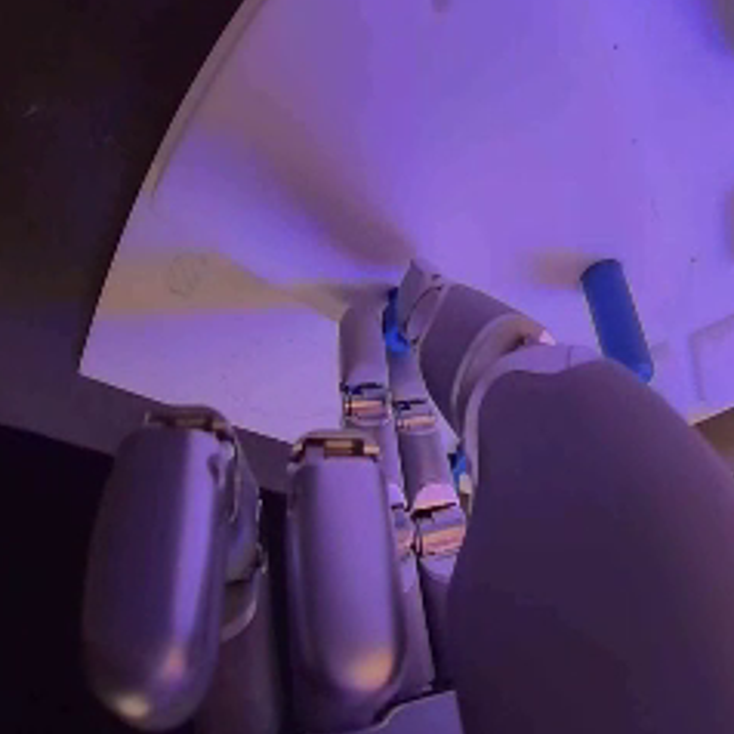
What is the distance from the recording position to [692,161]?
0.104m

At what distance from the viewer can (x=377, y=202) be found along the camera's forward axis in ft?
0.426

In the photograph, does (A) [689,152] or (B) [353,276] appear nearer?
(A) [689,152]

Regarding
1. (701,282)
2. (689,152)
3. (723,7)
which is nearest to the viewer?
(723,7)

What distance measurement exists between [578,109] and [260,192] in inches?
3.70

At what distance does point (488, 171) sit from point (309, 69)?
57mm

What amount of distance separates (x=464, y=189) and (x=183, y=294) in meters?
0.109

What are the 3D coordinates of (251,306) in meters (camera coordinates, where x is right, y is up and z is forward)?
(-0.046, 0.019, 0.168)

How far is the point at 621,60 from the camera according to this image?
0.284ft

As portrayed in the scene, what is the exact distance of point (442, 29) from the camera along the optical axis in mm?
89

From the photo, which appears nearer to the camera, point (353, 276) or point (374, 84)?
point (374, 84)

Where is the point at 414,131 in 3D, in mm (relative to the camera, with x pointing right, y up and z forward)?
(11, 52, 111)

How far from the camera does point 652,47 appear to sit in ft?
0.268

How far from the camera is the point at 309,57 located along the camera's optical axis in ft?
0.314

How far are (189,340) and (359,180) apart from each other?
4.01 inches

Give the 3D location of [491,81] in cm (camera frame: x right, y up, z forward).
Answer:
(2.8, 6.1, 9.8)

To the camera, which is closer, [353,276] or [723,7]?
[723,7]

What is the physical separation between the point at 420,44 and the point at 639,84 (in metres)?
0.061

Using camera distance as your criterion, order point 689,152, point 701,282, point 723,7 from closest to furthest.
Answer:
point 723,7
point 689,152
point 701,282

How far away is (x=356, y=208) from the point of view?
131 millimetres

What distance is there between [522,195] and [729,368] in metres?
0.199

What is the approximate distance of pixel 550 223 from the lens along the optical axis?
0.133m

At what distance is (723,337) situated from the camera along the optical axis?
0.569 feet
